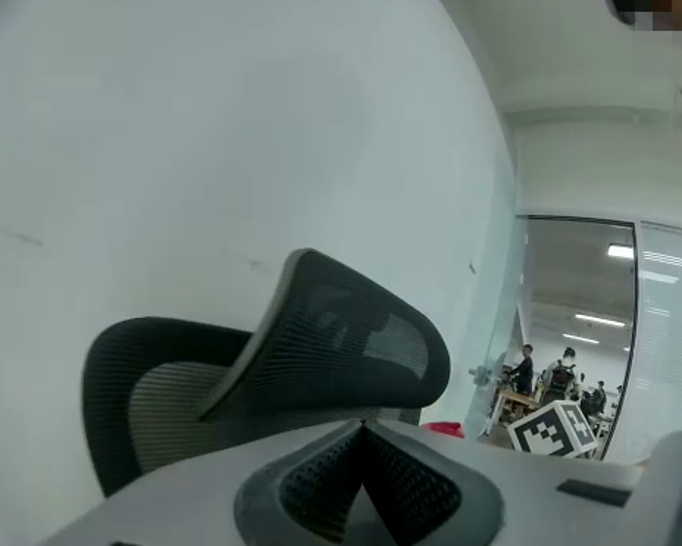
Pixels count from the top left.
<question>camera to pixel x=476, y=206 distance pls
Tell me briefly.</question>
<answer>I'd say 32.6 inches.</answer>
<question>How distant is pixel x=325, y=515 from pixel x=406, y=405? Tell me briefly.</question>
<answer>Around 11.9 inches, point to point.</answer>
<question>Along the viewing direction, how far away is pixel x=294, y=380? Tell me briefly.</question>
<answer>It's 7.5 inches away.</answer>
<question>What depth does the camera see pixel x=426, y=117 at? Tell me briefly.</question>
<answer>Roughly 22.0 inches from the viewpoint.</answer>
